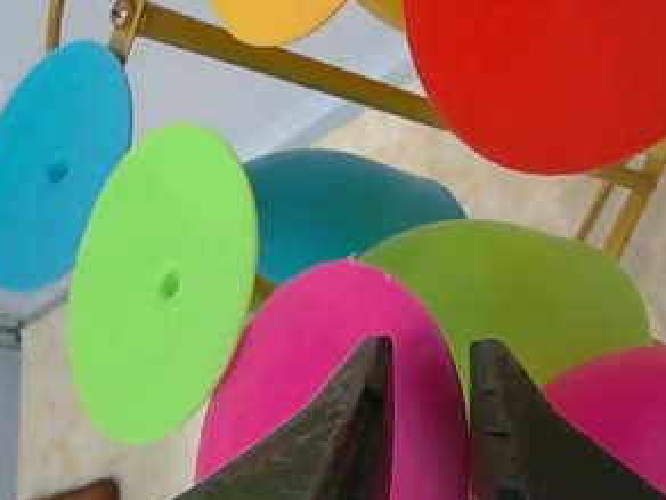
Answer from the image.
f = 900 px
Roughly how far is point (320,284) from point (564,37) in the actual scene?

Around 2.6 in, point to point.

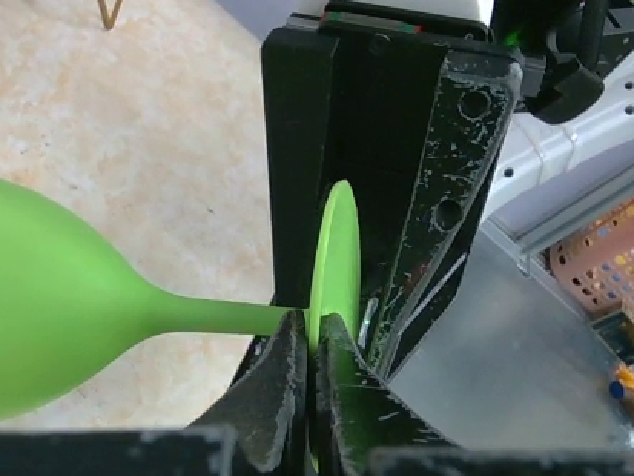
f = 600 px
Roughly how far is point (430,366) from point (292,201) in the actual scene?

Around 17.5 in, point to point.

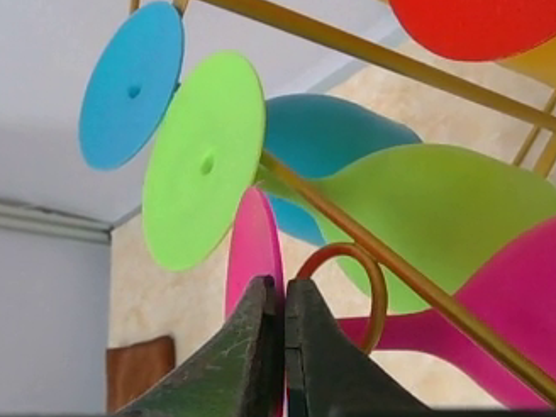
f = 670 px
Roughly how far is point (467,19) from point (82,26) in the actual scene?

Around 23.0 in, point to point.

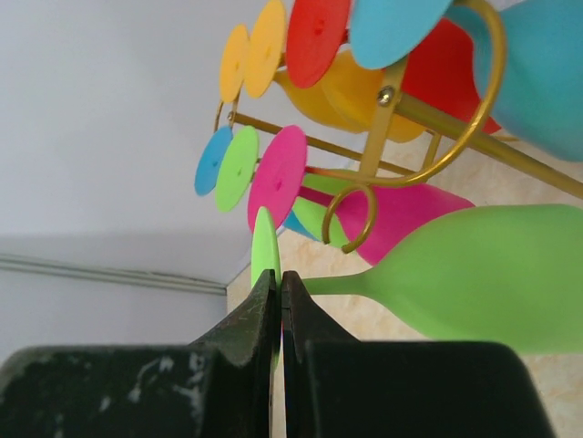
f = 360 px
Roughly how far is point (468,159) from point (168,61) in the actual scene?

Around 18.3 in, point to point.

